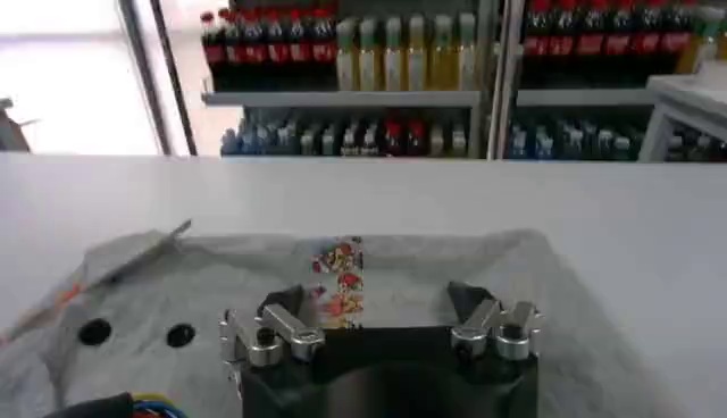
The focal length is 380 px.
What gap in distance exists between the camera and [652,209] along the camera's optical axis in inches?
13.13

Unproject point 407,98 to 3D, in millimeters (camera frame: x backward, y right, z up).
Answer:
(-1117, 117, 350)

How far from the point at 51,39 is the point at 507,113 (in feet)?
7.385

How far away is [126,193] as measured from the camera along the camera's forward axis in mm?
403

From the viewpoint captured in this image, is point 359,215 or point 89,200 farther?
point 89,200

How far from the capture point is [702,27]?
3.180 ft

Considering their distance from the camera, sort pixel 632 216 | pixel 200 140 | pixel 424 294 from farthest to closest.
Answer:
pixel 200 140, pixel 632 216, pixel 424 294

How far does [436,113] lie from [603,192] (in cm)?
101.6

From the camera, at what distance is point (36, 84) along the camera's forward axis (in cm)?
202.0

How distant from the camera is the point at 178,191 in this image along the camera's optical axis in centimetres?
40.1

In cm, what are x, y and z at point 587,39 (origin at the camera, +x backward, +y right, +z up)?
(-101.0, 59.7, 48.0)

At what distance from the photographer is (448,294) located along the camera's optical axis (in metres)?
0.244

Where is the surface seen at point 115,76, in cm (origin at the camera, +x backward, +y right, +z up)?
(-192.6, -130.7, 72.2)

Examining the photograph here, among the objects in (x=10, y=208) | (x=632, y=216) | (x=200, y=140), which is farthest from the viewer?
(x=200, y=140)

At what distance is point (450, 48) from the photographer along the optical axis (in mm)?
1068

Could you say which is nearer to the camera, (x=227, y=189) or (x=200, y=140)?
(x=227, y=189)

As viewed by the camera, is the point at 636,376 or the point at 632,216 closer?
the point at 636,376

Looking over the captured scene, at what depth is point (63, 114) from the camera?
2.083 metres

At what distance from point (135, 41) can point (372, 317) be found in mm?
2118

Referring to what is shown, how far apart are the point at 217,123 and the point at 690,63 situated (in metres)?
1.897

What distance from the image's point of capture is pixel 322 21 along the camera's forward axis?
3.617 ft

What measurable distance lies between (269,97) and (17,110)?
1.945 m

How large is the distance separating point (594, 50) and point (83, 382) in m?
1.251
